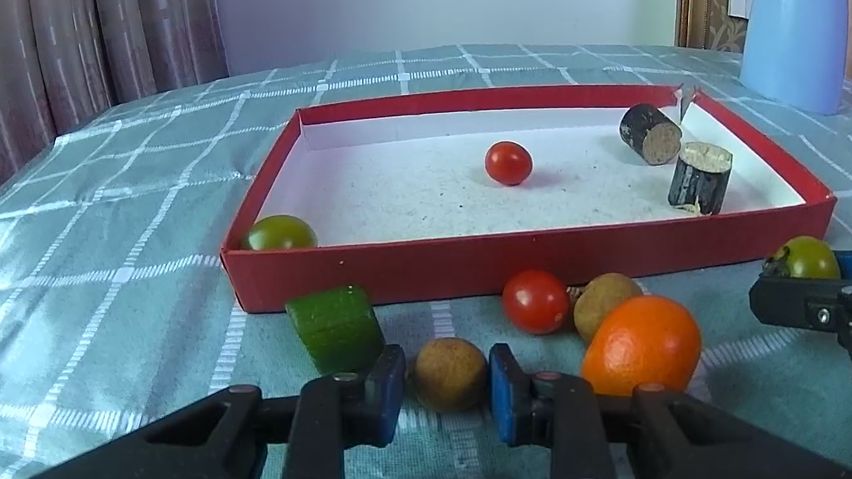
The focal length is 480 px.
(1) Calculate the distance from the checked teal tablecloth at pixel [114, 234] to the brown longan at pixel [450, 373].
Solution: A string stretched from the checked teal tablecloth to the brown longan would measure 25.9 cm.
(2) What's the as-the-crow-flies distance from the green tomato at pixel [806, 259] to the blue kettle at pixel [797, 18]?
Solution: The direct distance between the green tomato at pixel [806, 259] and the blue kettle works out to 46.2 cm.
(3) From this photo, how wide is the red tomato at pixel [509, 162]?
Solution: For the red tomato at pixel [509, 162], the width is 2.8 cm.
(4) Could you work out the distance between the red box at pixel [399, 278] and the red tomato at pixel [509, 162]?
Solution: Straight-line distance, the red box to the red tomato at pixel [509, 162]: 11.4 cm.
